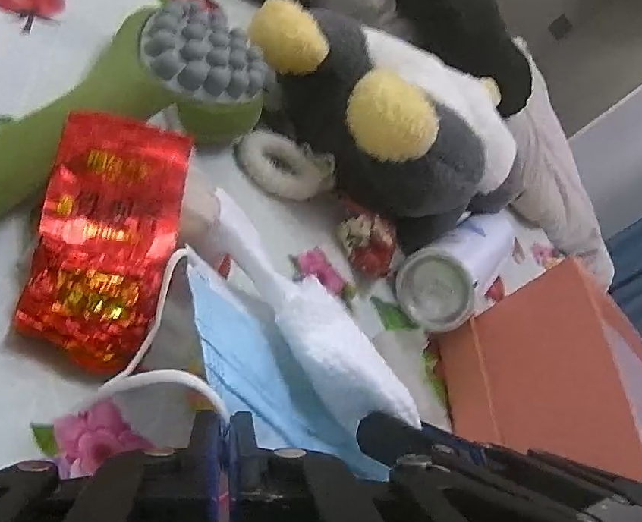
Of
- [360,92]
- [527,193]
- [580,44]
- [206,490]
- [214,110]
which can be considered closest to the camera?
[206,490]

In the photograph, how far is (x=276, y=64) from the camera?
367mm

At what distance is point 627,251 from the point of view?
2402 millimetres

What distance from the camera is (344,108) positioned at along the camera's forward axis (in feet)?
1.211

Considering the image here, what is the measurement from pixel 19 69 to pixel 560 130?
1.248m

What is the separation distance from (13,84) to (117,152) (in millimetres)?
84

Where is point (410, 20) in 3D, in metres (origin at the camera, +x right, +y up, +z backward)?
(0.102, 0.255, -0.565)

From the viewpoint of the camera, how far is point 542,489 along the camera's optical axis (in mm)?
198

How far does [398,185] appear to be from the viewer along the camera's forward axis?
367mm

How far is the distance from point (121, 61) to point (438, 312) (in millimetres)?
262

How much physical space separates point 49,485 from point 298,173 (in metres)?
0.309

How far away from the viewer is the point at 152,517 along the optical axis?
88mm

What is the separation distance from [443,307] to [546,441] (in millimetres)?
120

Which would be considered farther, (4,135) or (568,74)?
(568,74)

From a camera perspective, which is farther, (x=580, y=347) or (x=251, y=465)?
(x=580, y=347)

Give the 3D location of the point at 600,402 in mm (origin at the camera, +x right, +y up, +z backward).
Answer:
(168, -79, -300)

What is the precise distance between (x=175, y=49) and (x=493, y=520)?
274 mm

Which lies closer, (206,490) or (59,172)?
(206,490)

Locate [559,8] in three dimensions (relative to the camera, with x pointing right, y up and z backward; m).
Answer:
(0.995, 1.008, -1.992)

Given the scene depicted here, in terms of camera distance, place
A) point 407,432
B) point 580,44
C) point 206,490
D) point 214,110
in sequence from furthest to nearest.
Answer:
1. point 580,44
2. point 214,110
3. point 407,432
4. point 206,490

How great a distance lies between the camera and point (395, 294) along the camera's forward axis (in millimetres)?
406

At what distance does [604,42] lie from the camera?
1940 millimetres

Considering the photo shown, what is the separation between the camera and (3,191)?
185 millimetres
